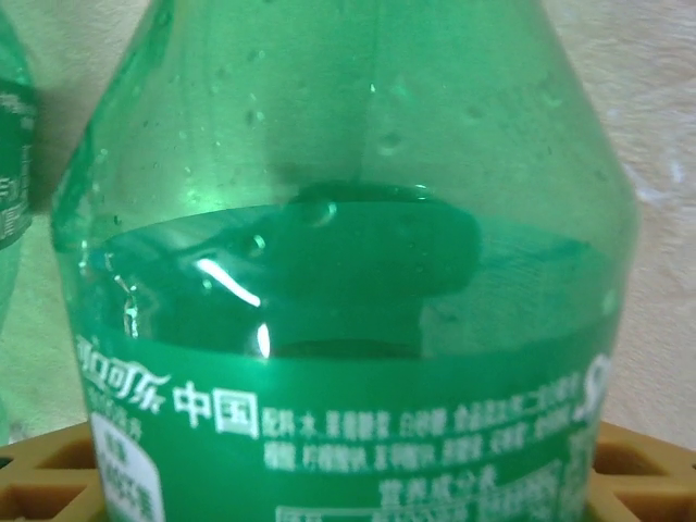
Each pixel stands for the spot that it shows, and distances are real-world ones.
I want to know how far point <82, 60> is from point <518, 131>. -> 8.9 centimetres
Quick one: depth of point <455, 157>? -> 7.6 centimetres
What's the depth of point <82, 60> in this frame? -> 8.8 centimetres
I'm wondering how far point <651, 333> is from point <407, 156>. -> 5.9 centimetres
